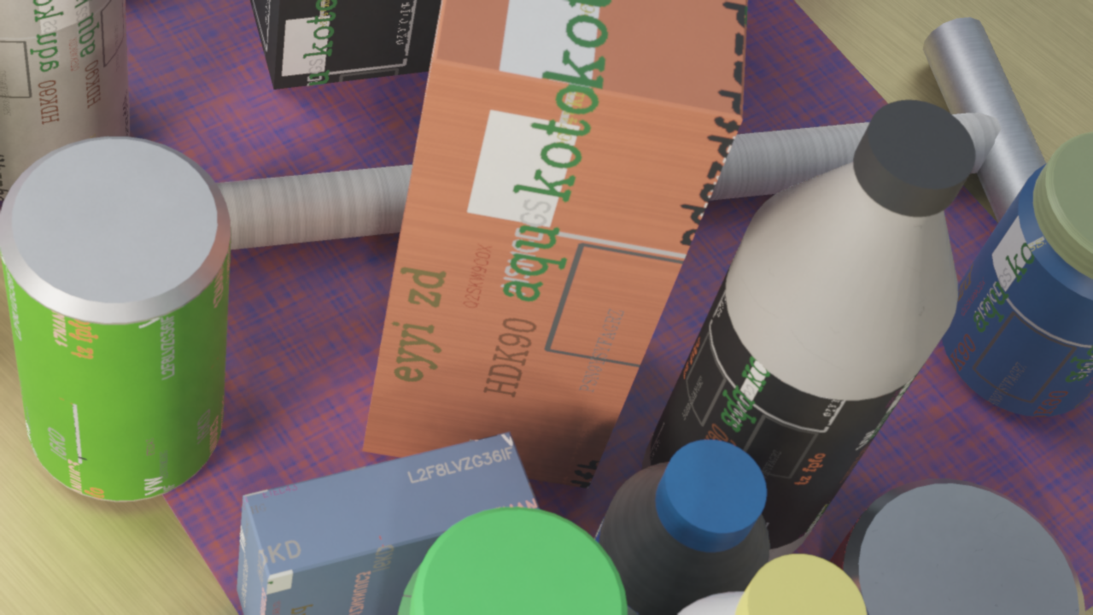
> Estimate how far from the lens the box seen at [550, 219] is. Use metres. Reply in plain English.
Roughly 0.509 meters from the viewpoint.
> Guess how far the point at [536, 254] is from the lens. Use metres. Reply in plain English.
0.524 meters, roughly.
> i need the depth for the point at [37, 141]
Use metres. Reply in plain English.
Looks like 0.628 meters.
